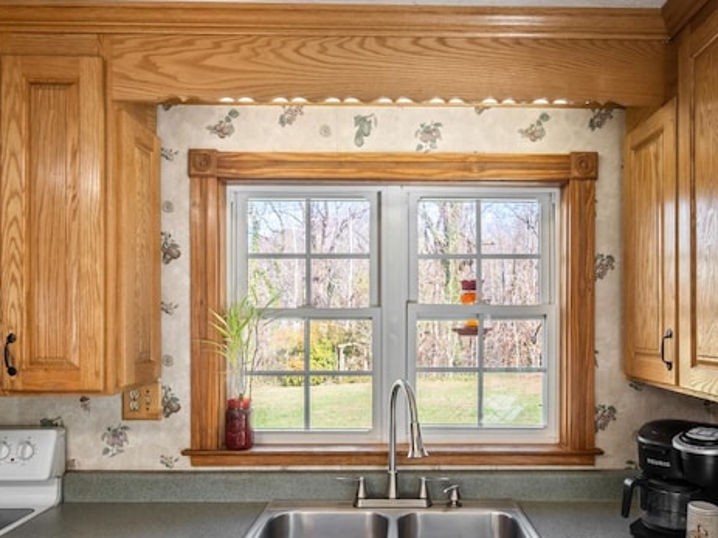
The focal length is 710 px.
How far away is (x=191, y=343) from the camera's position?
7.66ft

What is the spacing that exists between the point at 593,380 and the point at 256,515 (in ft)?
3.78

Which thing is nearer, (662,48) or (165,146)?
(662,48)

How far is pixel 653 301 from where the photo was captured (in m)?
1.99

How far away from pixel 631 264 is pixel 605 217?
216 millimetres

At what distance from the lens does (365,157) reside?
2331 millimetres

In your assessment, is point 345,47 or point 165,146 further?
point 165,146

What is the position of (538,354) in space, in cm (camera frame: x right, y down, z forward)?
(63, 30, 244)

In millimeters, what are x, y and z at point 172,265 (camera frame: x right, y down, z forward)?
(-611, -10, 2355)

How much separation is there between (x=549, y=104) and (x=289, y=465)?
139 centimetres

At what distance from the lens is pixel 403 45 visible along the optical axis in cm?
200

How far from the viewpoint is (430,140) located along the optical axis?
7.70ft

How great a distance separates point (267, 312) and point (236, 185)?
1.46 ft

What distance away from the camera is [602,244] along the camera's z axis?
2.31m

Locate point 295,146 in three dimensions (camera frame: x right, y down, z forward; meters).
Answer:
(-0.21, -0.41, 2.36)

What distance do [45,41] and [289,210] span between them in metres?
0.89

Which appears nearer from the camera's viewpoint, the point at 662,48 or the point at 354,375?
the point at 662,48

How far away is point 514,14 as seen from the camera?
1972 millimetres

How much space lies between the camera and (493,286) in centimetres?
244

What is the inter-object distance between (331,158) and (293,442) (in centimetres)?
97

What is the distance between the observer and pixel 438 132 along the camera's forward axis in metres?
2.34
